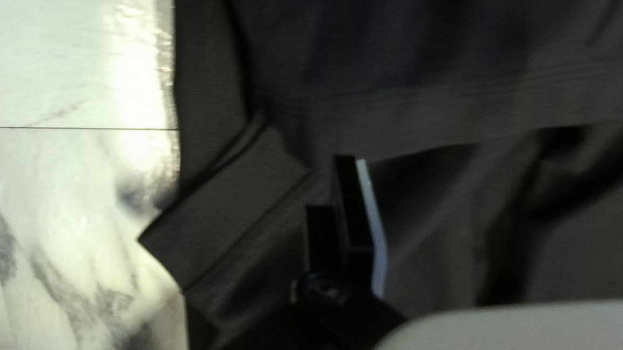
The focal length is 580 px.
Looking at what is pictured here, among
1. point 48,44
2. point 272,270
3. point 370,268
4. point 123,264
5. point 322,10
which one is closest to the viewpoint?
point 370,268

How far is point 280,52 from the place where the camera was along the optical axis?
183 mm

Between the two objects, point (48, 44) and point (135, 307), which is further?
point (135, 307)

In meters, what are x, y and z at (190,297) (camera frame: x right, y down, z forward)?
(-0.049, 0.049, 0.232)

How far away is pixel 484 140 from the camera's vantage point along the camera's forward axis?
20.4cm

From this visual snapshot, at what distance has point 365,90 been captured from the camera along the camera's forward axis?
0.189 meters

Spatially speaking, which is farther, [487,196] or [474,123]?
[487,196]

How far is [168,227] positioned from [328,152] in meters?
0.074

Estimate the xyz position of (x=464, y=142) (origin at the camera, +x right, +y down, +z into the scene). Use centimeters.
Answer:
(5.3, -1.1, 20.4)

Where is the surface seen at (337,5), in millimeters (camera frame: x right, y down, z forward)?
(8, -52, 181)

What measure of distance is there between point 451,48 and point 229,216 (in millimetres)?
104

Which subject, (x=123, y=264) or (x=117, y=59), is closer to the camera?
(x=117, y=59)

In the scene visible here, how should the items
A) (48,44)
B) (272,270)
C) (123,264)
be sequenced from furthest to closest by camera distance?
(123,264) > (272,270) > (48,44)

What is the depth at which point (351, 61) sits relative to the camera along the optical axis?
7.32 inches

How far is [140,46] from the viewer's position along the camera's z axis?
211mm

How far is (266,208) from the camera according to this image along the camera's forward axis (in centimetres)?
22.9

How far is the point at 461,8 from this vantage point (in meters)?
0.182

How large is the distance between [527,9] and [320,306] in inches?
5.05

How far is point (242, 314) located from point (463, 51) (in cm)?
13.1

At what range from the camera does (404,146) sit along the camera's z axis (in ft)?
0.656

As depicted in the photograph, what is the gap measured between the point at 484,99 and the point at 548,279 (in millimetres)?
98

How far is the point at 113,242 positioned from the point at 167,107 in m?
0.070

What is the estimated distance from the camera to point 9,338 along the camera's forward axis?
0.270 metres
